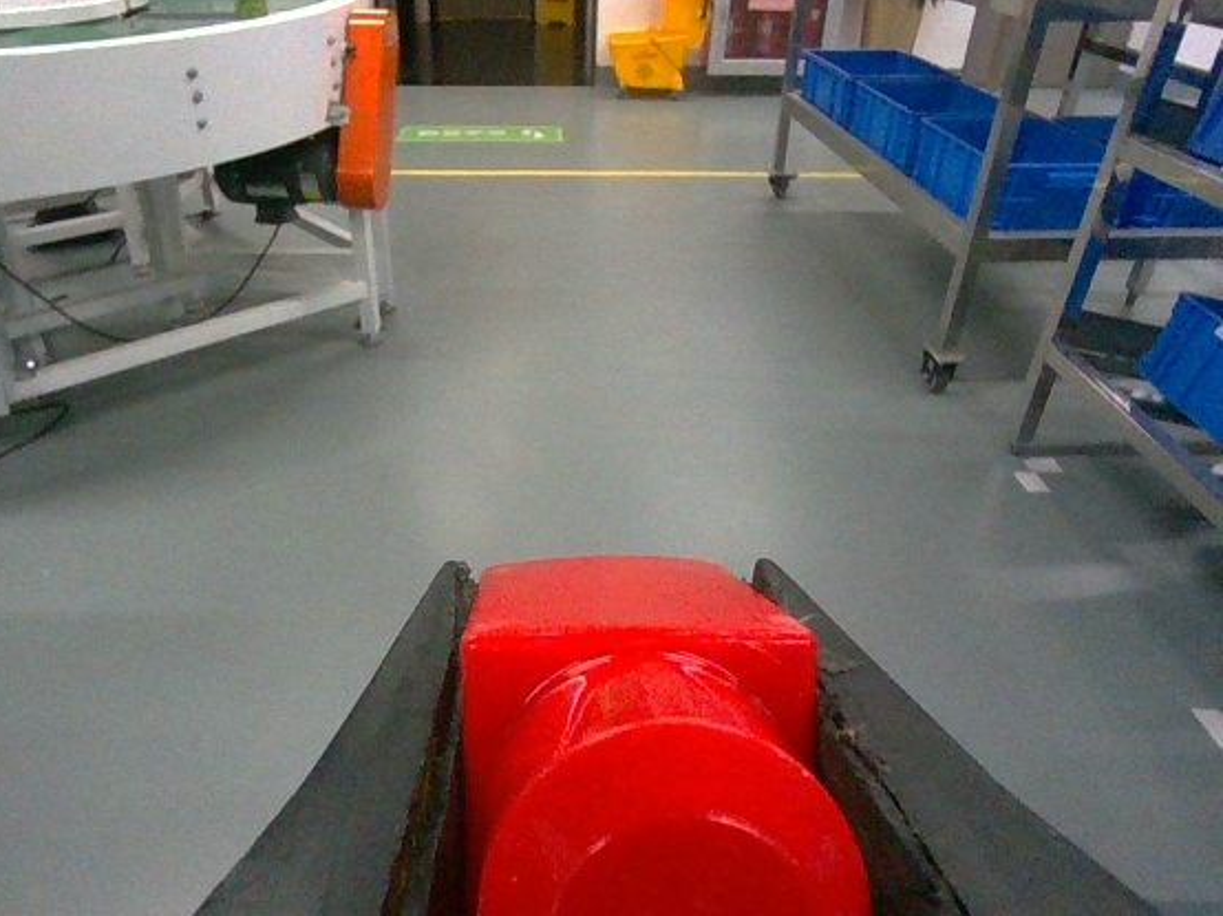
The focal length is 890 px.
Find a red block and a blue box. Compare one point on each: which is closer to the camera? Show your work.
Red block: at (641, 689), depth: about 7.2 cm
Blue box: at (892, 109), depth: about 243.5 cm
Comparison: 7.2 < 243.5
Closer to the camera: red block
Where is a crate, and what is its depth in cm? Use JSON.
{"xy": [1054, 171], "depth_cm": 192.7}
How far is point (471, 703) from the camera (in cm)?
7.8
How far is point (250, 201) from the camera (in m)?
2.06
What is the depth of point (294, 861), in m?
0.06
